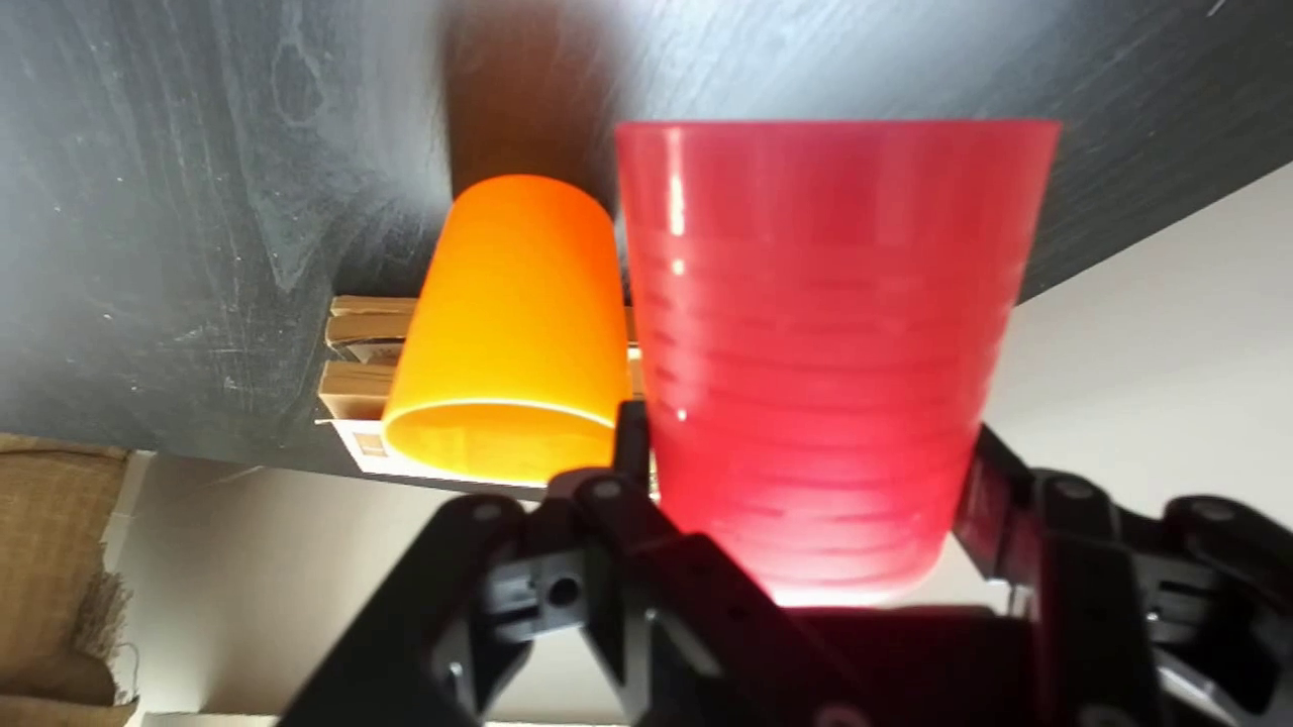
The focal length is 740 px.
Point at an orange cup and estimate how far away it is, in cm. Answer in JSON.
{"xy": [509, 390], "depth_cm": 19.8}
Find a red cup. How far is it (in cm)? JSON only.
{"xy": [832, 235], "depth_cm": 10.0}
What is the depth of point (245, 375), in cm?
38.8
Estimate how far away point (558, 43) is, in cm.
19.6
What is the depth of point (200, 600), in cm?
135.6
